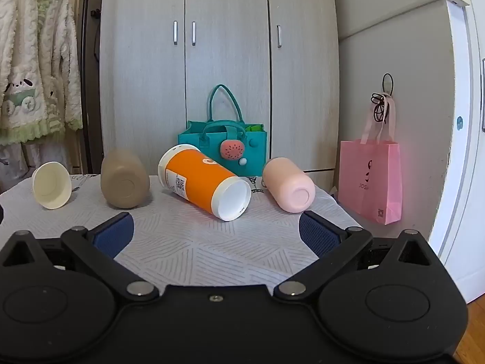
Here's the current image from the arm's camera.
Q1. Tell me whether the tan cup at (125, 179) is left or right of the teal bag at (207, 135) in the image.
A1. Left

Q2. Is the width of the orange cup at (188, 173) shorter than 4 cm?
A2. No

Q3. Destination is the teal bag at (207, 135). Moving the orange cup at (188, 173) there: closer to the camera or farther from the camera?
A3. Farther

